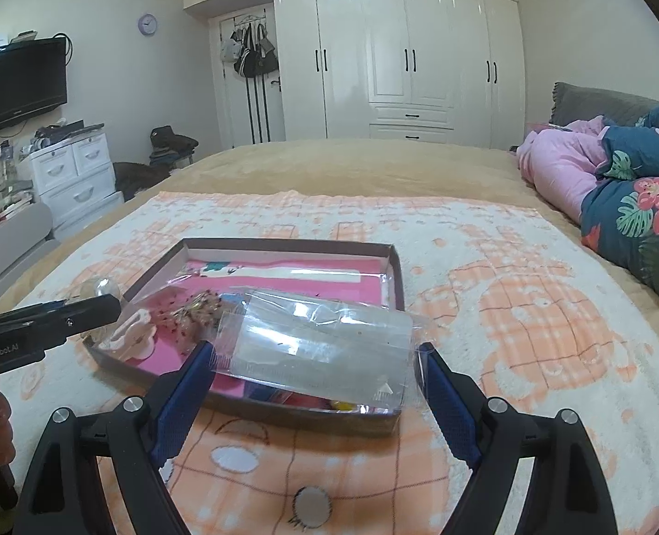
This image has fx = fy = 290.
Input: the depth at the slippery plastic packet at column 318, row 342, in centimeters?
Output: Its depth is about 11.0 cm.
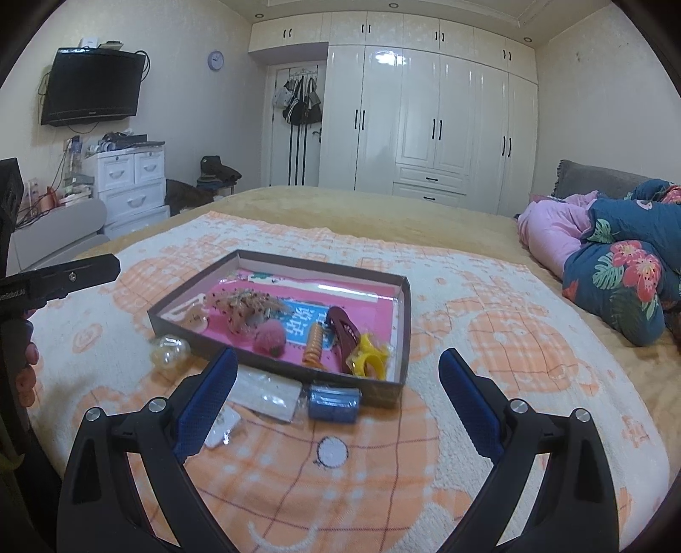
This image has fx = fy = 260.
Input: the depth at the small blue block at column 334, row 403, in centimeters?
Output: Its depth is about 19.7 cm.
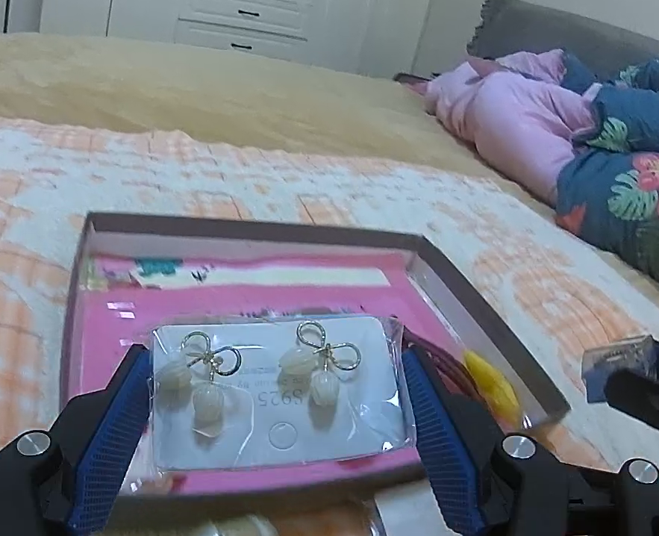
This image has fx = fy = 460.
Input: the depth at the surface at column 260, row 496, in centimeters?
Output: Its depth is about 17.5 cm.
